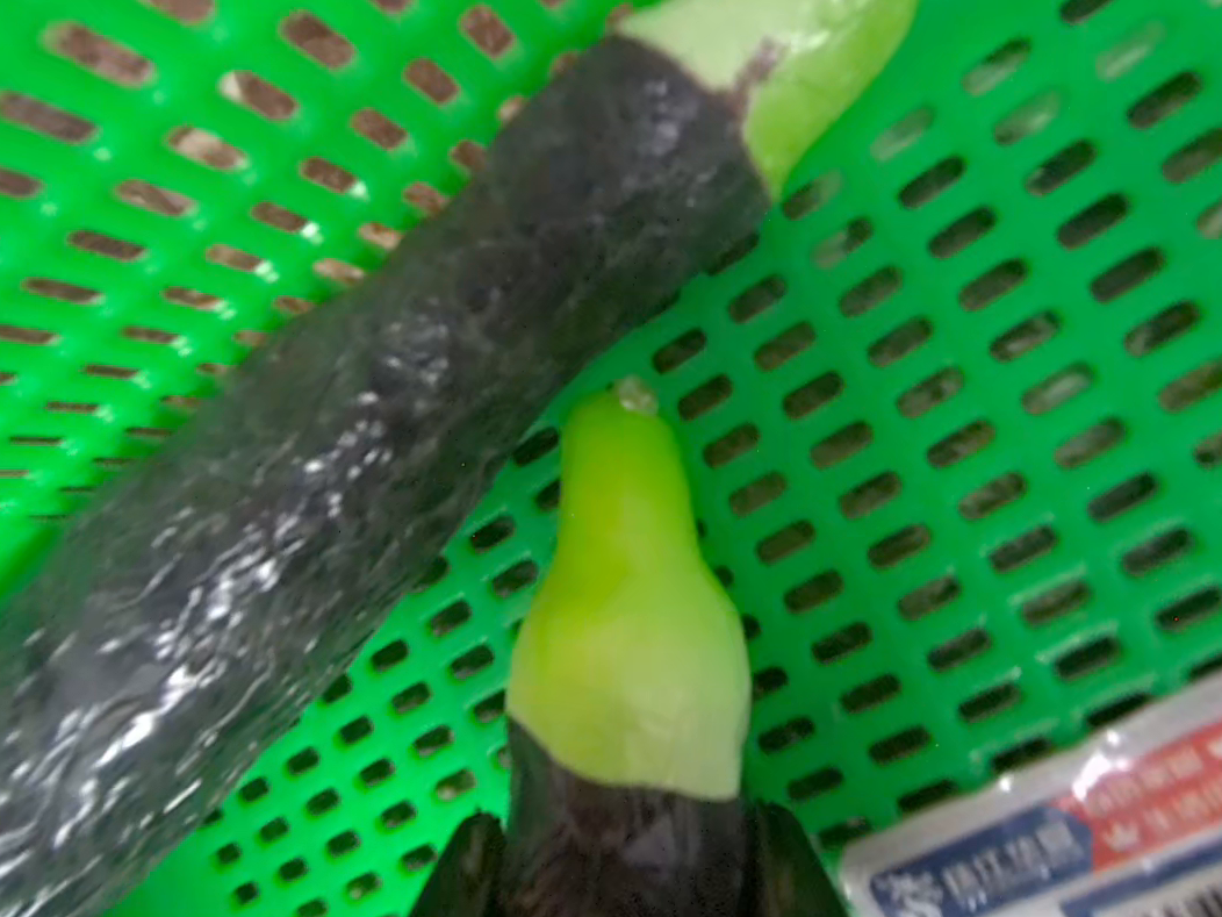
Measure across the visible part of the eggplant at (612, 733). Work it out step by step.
Physical size ≈ 2.3 cm
Endpoints: (509, 727), (743, 741)
Size in the image = √((743 − 509)² + (741 − 727)²) = 234 px
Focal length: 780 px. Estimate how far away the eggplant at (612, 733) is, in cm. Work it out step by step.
Distance = focal length × physical size ÷ size in the image = 780 × 2.3 ÷ 234 = 7.7 cm
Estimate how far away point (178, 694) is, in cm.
8.7
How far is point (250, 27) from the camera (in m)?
0.062
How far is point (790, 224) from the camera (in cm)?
9.8
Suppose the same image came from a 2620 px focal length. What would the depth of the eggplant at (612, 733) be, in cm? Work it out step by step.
Distance = focal length × physical size ÷ size in the image = 2620 × 2.3 ÷ 234 = 25.8 cm
